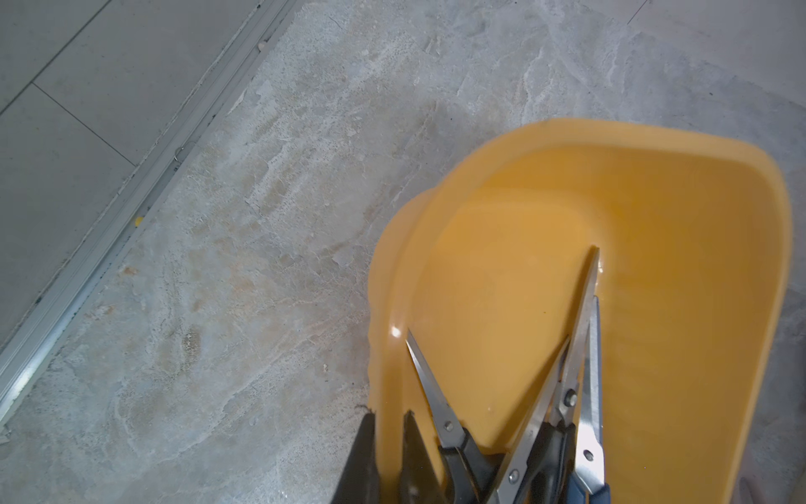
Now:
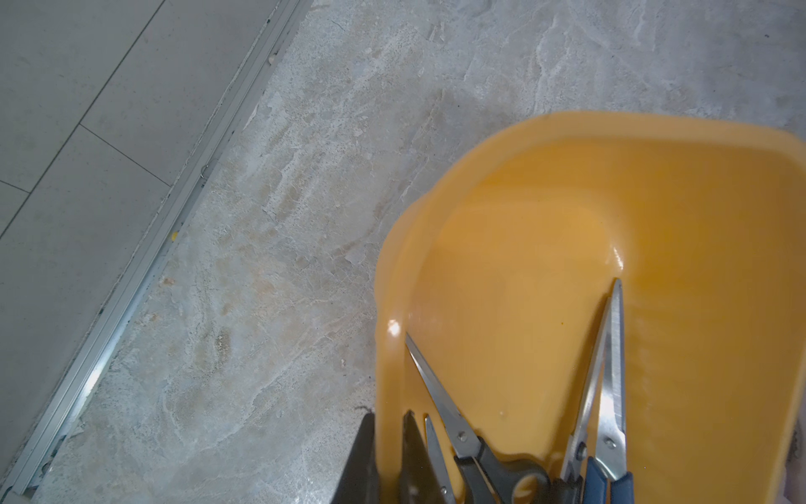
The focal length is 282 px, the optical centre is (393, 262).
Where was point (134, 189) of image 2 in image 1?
[92, 165]
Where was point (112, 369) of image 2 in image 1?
[52, 368]
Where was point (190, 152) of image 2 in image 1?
[162, 131]
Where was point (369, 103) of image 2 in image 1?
[364, 105]
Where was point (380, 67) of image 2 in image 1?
[377, 70]
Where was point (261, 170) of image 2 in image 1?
[245, 159]
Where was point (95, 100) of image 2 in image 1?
[54, 59]
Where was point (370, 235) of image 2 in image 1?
[359, 237]
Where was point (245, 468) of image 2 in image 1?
[210, 482]
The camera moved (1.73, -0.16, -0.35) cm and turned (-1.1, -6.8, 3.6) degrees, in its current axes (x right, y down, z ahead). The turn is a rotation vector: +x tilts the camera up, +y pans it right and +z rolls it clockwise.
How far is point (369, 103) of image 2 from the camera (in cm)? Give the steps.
In image 1: (364, 105)
Lens distortion: small, but non-square pixels can throw off triangulation
Depth ≈ 26.2 cm
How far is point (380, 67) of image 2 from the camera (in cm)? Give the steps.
In image 1: (377, 70)
Lens distortion: small, but non-square pixels can throw off triangulation
Depth ≈ 27.1 cm
